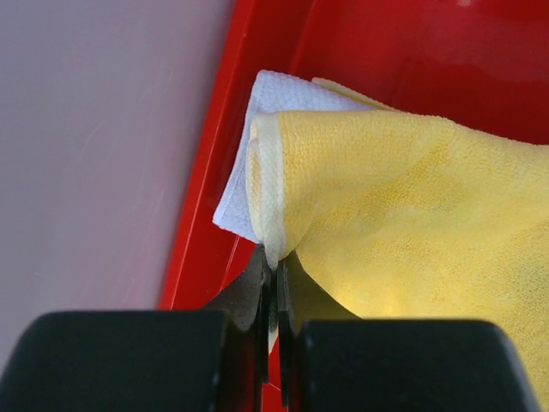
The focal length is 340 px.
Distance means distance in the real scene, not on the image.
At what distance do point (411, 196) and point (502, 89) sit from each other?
0.414 feet

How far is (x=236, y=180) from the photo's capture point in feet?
0.817

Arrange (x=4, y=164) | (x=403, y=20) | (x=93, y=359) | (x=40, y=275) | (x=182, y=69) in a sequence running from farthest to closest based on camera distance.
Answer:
(x=403, y=20) > (x=182, y=69) > (x=40, y=275) > (x=4, y=164) > (x=93, y=359)

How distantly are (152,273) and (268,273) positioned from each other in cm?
21.5

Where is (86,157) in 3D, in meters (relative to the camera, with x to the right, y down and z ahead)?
(-0.106, -0.027, 0.183)

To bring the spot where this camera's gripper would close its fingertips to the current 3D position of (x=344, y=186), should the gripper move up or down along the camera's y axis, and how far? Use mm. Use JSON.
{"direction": "up", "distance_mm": 27}

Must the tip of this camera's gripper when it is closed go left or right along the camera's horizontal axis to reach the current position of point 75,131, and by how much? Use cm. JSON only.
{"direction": "left", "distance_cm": 10.3}

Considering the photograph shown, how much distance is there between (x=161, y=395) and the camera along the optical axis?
29 mm

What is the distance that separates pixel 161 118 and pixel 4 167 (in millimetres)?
93

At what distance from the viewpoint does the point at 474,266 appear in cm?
18.0

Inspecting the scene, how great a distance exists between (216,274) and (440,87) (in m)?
0.255

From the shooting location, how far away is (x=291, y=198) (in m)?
0.120

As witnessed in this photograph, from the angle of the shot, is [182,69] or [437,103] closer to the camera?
[182,69]

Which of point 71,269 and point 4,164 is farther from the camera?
point 71,269

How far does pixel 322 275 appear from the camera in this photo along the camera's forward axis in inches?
6.67

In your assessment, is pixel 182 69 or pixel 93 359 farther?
pixel 182 69

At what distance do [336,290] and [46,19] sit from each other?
18.0cm

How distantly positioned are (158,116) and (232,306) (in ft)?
0.569

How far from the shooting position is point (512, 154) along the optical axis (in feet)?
0.508

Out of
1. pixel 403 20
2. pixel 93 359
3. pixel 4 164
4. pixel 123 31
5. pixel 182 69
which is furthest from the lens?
pixel 403 20

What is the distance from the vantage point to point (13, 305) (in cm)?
18.5

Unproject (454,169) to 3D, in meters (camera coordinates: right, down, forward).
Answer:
(0.082, -0.018, 0.158)

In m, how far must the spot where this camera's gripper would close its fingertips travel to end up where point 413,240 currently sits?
0.080

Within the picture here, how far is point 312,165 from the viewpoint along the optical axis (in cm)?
12.3

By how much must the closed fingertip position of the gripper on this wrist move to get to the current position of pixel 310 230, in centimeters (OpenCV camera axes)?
(1.5, -0.8, 0.2)

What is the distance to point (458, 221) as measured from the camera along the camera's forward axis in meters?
0.174

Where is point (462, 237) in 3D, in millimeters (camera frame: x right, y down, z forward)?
(97, 16, 177)
